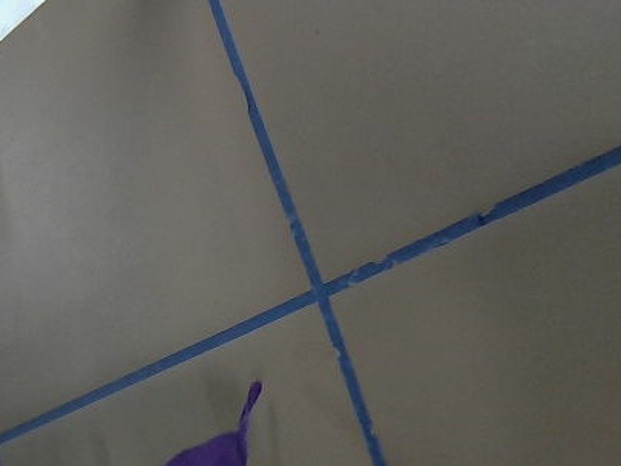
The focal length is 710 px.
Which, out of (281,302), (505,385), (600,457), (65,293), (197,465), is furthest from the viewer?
(65,293)

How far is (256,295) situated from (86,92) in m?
0.279

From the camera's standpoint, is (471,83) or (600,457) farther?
(471,83)

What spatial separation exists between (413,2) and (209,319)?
29.0cm

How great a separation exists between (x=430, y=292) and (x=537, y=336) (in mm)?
73

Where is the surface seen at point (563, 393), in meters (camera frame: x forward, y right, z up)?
(0.441, 0.150, -0.096)

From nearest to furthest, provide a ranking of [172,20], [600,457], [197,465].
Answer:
[197,465], [600,457], [172,20]

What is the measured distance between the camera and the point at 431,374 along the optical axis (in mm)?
482

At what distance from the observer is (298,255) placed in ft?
1.769

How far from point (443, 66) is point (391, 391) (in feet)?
0.741

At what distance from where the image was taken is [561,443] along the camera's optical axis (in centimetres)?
44.0

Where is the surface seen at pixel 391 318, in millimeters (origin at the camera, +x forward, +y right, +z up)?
(498, 56, -59)

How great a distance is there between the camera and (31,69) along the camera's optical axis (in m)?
0.716

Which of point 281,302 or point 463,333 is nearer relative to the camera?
point 463,333

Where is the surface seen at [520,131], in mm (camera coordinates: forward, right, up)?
(466, 134, 66)

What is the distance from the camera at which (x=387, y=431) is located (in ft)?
1.619

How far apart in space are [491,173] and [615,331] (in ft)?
0.396

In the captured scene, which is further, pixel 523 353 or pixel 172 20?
pixel 172 20

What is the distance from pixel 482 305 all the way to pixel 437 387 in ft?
0.202

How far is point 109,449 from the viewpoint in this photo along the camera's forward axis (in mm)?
617

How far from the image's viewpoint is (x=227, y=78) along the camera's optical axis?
0.586 m

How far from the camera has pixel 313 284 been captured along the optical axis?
1.742 feet

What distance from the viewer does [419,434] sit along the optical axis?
48.2cm
